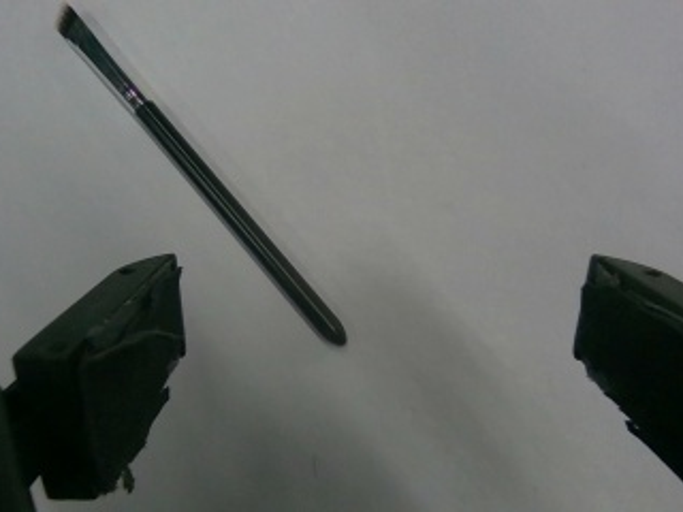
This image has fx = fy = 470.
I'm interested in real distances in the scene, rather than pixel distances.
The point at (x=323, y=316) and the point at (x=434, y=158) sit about 6.5 cm from each other.
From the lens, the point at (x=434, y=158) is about 15.8 cm away.
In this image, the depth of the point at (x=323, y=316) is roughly 14.9 cm.
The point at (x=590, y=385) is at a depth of 14.9 cm.
